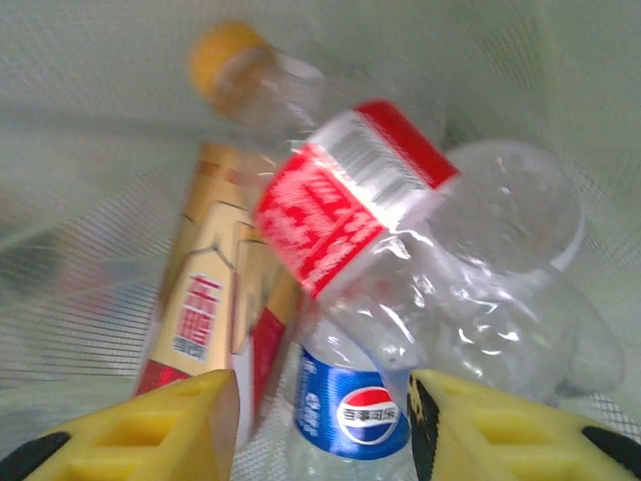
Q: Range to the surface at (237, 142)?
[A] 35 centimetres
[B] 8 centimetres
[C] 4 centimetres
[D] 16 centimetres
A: [D] 16 centimetres
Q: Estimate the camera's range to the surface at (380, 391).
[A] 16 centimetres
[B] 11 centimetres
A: [A] 16 centimetres
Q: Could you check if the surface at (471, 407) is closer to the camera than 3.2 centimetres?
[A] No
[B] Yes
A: [A] No
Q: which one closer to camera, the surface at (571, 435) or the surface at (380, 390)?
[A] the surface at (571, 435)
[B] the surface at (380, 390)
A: [A] the surface at (571, 435)
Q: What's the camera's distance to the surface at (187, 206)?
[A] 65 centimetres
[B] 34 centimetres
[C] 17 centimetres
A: [C] 17 centimetres
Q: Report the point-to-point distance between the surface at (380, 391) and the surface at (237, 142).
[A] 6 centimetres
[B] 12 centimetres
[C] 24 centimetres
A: [B] 12 centimetres
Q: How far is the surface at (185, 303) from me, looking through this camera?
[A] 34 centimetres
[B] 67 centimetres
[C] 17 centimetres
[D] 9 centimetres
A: [C] 17 centimetres
